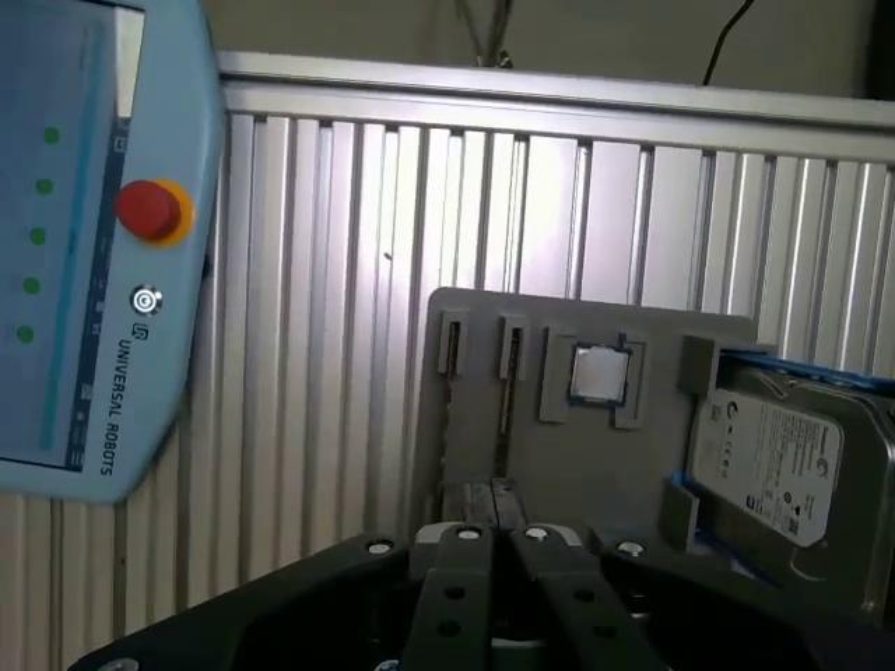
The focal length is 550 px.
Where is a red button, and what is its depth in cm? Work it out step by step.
Pixel: (147, 208)
Edge pixels: (132, 233), (162, 188)
Size in the image = √((162 − 132)² + (233 − 188)²) = 54 px
Physical size ≈ 2.8 cm
Distance from the camera = focal length × physical size / size in the image = 550 × 2.8 / 54 = 28.5 cm
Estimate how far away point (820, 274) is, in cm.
35.2
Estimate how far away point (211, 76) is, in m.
0.301
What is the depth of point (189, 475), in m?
0.350
